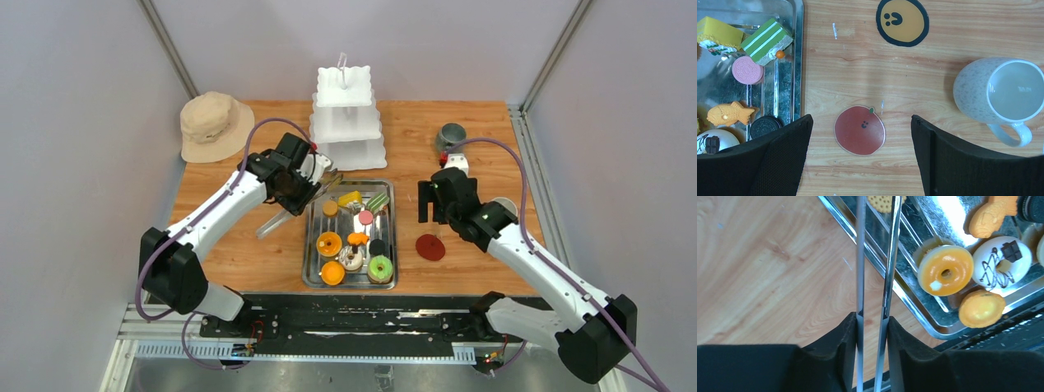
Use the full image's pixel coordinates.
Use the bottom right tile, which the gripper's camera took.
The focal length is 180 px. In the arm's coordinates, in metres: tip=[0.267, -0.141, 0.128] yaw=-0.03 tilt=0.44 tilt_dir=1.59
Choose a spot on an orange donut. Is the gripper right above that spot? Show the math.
Orange donut: pixel (945, 270)
Going straight down, the gripper lands at: (876, 273)
Error right in the image ≈ 0.090 m
Error up in the image ≈ 0.014 m
Image right, in the arm's axes = (cos(yaw), sin(yaw)) = (cos(-0.03), sin(-0.03)) = (1.000, -0.030)
Image up, in the arm's axes = (-sin(yaw), cos(yaw)) = (0.030, 1.000)
Move = error right × image right + error up × image up = 0.090 × (1.000, -0.030) + 0.014 × (0.030, 1.000) = (0.090, 0.011) m
New position = tip + move = (0.267, -0.141) + (0.090, 0.011) = (0.357, -0.130) m
Length of the move = √(0.090² + 0.011²) = 0.091 m
Lined up (within 0.02 m)? 0.091 ≥ 0.02, so no
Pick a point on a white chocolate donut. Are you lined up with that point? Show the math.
White chocolate donut: pixel (1001, 265)
Going straight down, the gripper lands at: (876, 273)
Error right in the image ≈ 0.160 m
Error up in the image ≈ 0.022 m
Image right, in the arm's axes = (cos(yaw), sin(yaw)) = (cos(-0.03), sin(-0.03)) = (1.000, -0.030)
Image up, in the arm's axes = (-sin(yaw), cos(yaw)) = (0.030, 1.000)
Move = error right × image right + error up × image up = 0.160 × (1.000, -0.030) + 0.022 × (0.030, 1.000) = (0.161, 0.017) m
New position = tip + move = (0.267, -0.141) + (0.161, 0.017) = (0.428, -0.124) m
Length of the move = √(0.161² + 0.017²) = 0.162 m
Lined up (within 0.02 m)? 0.162 ≥ 0.02, so no
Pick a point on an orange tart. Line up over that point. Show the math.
Orange tart: pixel (982, 308)
Going straight down, the gripper lands at: (876, 273)
Error right in the image ≈ 0.151 m
Error up in the image ≈ -0.039 m
Image right, in the arm's axes = (cos(yaw), sin(yaw)) = (cos(-0.03), sin(-0.03)) = (1.000, -0.030)
Image up, in the arm's axes = (-sin(yaw), cos(yaw)) = (0.030, 1.000)
Move = error right × image right + error up × image up = 0.151 × (1.000, -0.030) + (-0.039) × (0.030, 1.000) = (0.150, -0.044) m
New position = tip + move = (0.267, -0.141) + (0.150, -0.044) = (0.417, -0.185) m
Length of the move = √(0.150² + (-0.044)²) = 0.156 m
Lined up before the move (within 0.02 m)? 0.156 ≥ 0.02, so no
